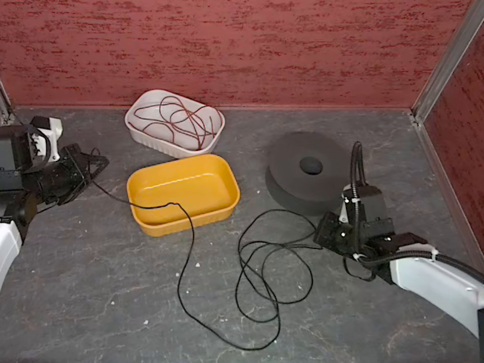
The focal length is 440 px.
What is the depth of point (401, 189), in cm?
108.1
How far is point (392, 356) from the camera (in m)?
0.830
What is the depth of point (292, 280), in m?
0.927
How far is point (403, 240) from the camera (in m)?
0.663
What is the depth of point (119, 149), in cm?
115.1
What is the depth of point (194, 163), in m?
1.054
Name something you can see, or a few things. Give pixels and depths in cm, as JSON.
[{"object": "black cable", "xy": [227, 344], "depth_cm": 83.7}, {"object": "yellow plastic tray", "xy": [206, 188], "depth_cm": 106.8}]
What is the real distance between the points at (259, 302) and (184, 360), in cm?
18.9
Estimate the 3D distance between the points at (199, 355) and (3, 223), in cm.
48.5
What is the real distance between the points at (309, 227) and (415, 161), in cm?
36.9
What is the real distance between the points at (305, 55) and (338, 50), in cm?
8.4
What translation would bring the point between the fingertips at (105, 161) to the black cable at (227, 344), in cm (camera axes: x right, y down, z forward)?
22.6, 35.2, 3.6
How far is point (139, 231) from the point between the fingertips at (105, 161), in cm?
25.1
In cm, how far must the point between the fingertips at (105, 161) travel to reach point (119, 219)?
26.2
